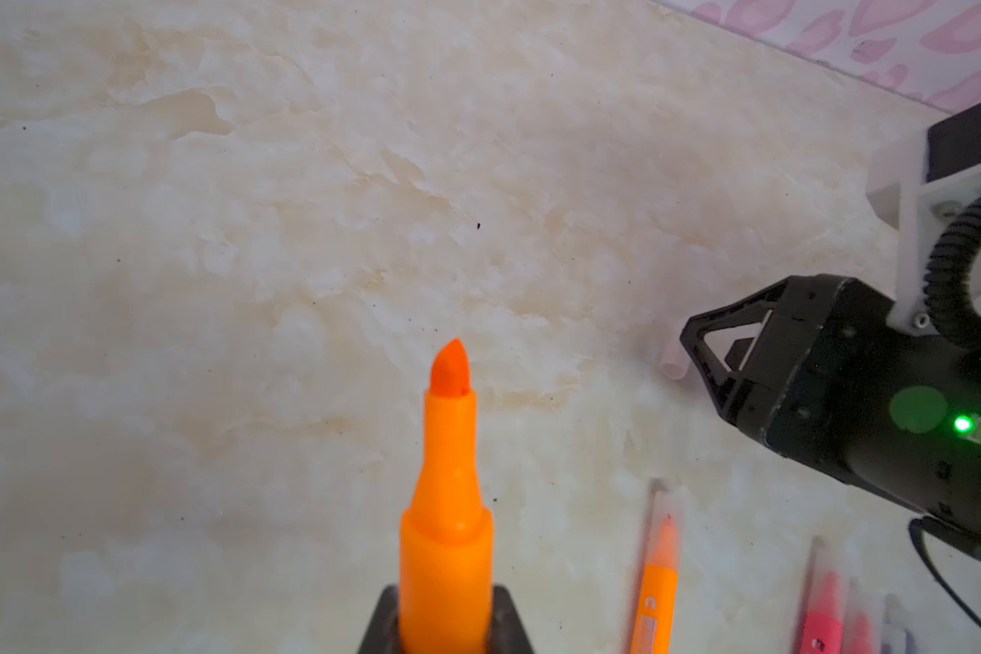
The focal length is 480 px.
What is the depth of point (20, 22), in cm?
23.8
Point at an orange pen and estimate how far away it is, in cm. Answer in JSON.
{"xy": [447, 521], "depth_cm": 7.0}
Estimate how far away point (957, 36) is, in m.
0.488
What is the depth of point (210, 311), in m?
0.218
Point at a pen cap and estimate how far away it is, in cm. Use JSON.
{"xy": [669, 506], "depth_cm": 25.6}
